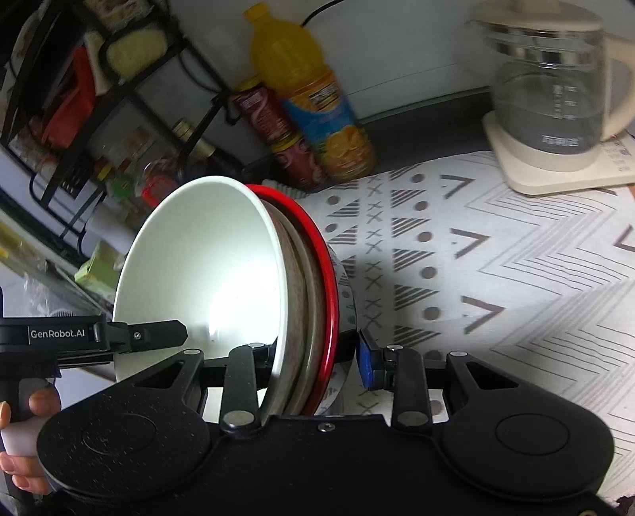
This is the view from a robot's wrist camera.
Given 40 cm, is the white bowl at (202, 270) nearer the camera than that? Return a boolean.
True
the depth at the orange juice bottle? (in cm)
Close to 31.5 cm.
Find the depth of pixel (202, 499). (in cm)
Depth: 3.3 cm.
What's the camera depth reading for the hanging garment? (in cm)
No hanging garment in view, so I can't say.
